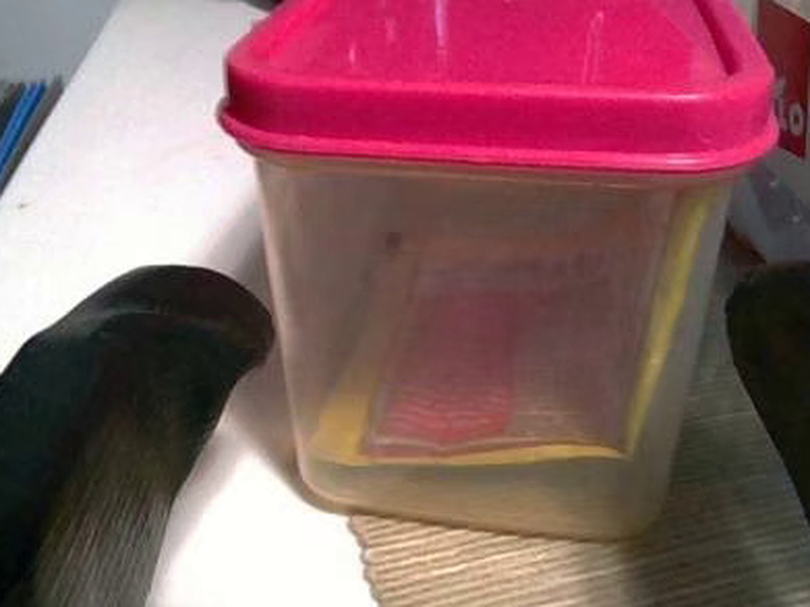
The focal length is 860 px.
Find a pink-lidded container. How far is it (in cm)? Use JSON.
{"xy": [500, 133], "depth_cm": 9.4}
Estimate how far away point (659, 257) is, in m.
0.099
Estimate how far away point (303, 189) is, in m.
0.104
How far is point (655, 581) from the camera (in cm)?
11.4
